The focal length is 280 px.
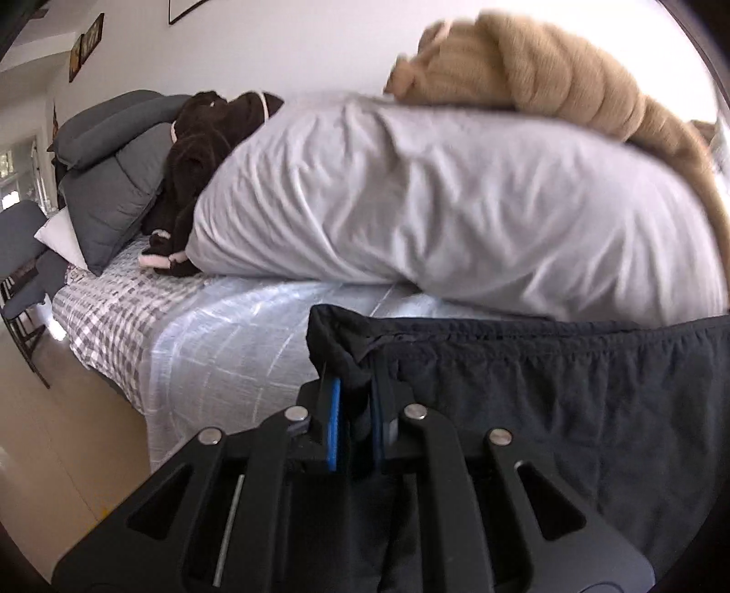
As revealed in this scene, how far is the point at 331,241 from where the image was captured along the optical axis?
0.294 metres

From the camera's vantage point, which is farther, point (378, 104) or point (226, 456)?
point (378, 104)

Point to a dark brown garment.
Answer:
(201, 151)

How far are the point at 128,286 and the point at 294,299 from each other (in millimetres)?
441

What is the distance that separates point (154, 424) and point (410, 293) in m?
0.336

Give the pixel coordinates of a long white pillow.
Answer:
[456, 201]

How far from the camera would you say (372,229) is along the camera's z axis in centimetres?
27.2

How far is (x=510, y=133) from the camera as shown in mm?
221

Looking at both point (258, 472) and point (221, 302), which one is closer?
point (258, 472)

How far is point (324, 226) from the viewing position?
0.959 feet

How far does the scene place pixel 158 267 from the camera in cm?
46.7

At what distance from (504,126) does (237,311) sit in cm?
36.3

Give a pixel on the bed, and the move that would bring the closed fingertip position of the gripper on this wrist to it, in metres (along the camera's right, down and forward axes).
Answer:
(219, 347), offset (-0.145, 0.025, 0.141)

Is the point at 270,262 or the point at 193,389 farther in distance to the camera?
the point at 270,262

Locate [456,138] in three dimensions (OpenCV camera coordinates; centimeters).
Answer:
(10.1, -15.3, 24.0)

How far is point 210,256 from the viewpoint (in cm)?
36.0

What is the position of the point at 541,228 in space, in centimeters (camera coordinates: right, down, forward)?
(16.5, -5.6, 20.6)

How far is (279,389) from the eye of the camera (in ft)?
0.761

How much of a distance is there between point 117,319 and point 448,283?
52.5cm

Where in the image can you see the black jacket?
(570, 411)

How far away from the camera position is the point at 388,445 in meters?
0.067
